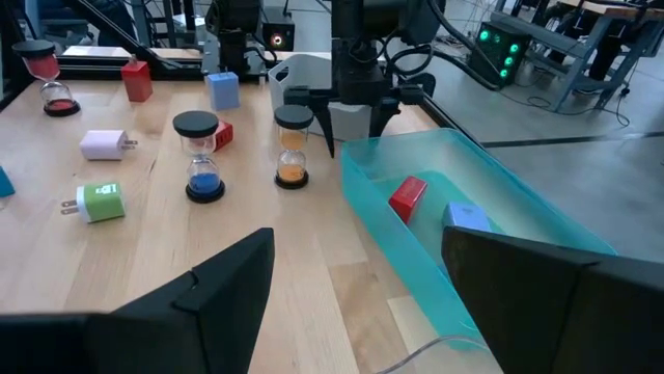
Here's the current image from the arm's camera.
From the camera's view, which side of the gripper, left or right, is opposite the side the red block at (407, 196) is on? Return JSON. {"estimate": "left"}
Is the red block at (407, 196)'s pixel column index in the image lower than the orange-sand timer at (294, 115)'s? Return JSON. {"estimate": "no"}
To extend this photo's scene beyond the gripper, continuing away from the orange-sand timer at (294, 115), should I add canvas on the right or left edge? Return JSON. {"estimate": "right"}
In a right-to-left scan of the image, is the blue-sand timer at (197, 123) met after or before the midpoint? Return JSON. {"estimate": "after"}
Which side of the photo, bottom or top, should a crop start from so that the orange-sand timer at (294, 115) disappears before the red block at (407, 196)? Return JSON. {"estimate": "top"}
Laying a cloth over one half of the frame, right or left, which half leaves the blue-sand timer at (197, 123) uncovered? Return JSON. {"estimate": "right"}
